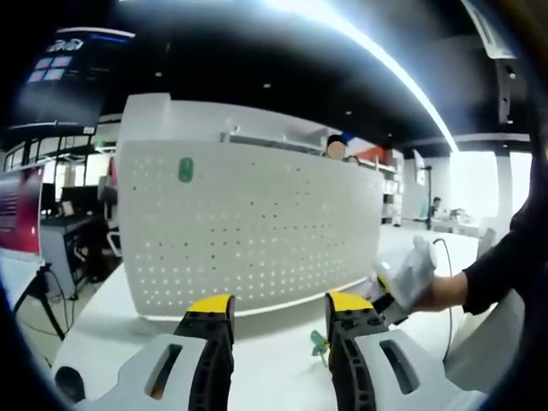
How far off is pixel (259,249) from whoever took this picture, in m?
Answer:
0.37 meters
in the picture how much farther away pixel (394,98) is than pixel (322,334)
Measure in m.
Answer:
1.92 meters
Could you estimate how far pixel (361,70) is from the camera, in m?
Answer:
1.80 meters
